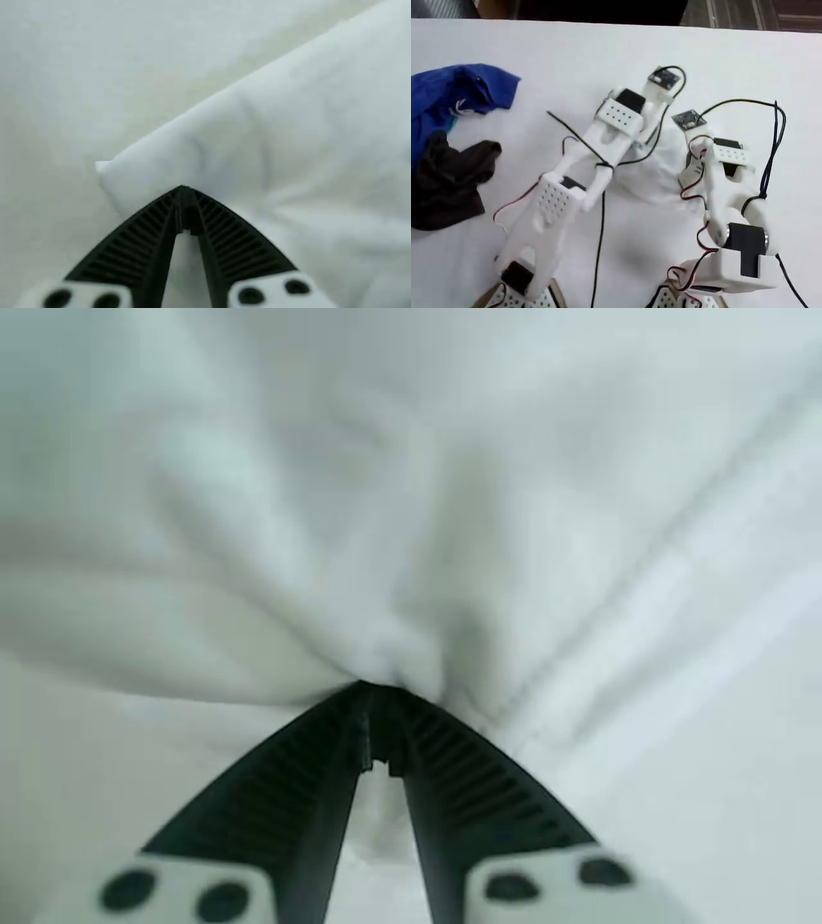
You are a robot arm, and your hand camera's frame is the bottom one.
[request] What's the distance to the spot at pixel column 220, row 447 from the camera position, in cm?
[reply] About 10.3cm.
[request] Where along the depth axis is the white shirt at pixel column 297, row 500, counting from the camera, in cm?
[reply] About 10.7cm.
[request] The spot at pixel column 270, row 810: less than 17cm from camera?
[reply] Yes.
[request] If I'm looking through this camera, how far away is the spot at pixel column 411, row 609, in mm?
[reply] About 116mm.
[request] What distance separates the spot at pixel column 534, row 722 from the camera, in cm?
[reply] About 12.3cm.
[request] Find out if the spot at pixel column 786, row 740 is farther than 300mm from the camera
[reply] No.
